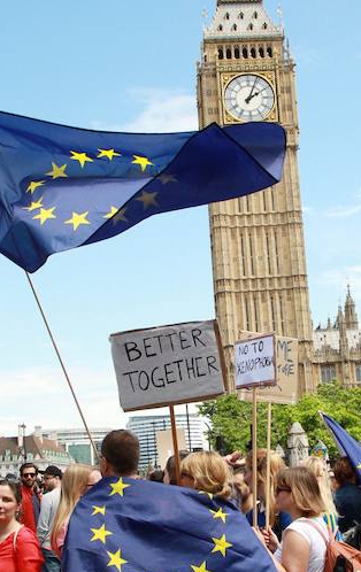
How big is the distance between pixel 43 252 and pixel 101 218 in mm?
460

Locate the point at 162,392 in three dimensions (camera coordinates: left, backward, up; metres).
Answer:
(0.11, -5.62, -0.64)

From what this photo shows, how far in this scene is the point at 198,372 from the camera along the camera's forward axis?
561cm

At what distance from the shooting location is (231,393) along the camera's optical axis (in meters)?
73.2

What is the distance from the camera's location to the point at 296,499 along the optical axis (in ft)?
17.8

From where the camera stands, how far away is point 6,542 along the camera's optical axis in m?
5.72

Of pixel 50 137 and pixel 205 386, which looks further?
pixel 50 137

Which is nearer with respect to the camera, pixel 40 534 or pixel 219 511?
pixel 219 511

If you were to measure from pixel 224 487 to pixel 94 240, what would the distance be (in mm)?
2167

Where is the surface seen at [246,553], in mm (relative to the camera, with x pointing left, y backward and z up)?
(-356, -5022, -1447)

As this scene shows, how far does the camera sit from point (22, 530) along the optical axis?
18.8 ft

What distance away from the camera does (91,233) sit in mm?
6491

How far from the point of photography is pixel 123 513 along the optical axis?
4968 mm

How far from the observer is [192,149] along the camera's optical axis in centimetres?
662

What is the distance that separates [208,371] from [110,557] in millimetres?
1272

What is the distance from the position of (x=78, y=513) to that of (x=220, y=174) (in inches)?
109

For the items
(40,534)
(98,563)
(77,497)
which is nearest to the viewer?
(98,563)

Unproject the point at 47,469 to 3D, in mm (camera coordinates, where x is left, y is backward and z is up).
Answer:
(1549, -10986, -2138)

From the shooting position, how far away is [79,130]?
6802 mm

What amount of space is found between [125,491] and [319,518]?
1219 millimetres

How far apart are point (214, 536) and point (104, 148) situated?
301 cm

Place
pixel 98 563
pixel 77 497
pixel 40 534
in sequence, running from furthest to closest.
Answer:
1. pixel 40 534
2. pixel 77 497
3. pixel 98 563
